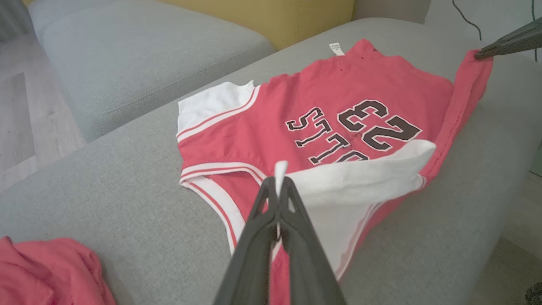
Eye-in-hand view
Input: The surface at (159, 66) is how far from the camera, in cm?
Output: 57.9
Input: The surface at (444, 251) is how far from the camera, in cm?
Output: 22.0
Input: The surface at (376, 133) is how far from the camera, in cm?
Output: 30.6
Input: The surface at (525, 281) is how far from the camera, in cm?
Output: 47.1
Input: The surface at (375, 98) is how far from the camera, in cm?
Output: 35.4
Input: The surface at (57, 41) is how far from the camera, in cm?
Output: 84.1
